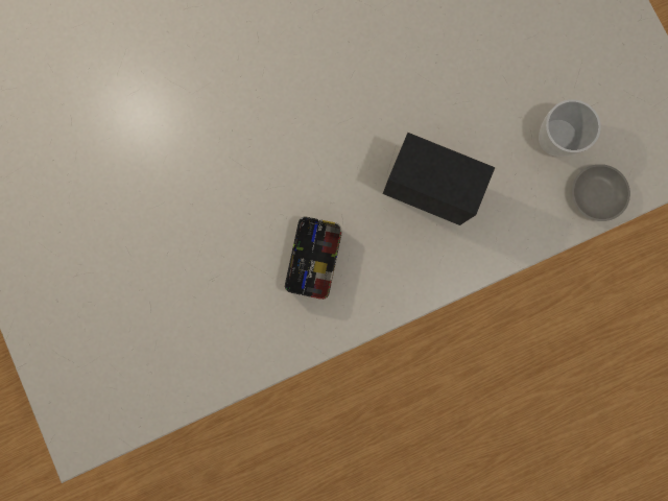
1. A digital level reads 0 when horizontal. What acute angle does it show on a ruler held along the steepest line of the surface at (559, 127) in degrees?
0
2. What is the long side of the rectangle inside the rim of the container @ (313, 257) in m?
0.10
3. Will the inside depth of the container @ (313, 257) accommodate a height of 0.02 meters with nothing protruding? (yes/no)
Yes
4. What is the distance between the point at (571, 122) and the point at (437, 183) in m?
0.24
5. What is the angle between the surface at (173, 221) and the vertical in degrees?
90
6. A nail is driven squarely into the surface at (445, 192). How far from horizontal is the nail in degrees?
90
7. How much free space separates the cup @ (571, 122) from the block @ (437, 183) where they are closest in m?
0.10
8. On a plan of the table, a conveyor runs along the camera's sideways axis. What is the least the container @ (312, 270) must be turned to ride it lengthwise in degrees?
78
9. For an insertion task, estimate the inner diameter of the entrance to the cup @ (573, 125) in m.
0.06
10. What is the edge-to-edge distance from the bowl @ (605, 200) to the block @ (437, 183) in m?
0.13
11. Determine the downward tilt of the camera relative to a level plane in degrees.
85
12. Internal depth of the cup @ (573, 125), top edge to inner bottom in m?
0.05
